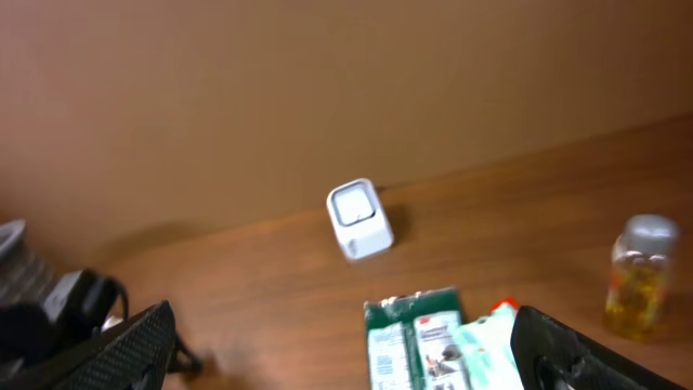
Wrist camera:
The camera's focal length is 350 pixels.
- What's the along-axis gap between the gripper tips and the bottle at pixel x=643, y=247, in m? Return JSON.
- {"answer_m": 0.203}
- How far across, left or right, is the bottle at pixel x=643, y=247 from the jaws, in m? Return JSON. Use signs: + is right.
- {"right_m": 0.277}
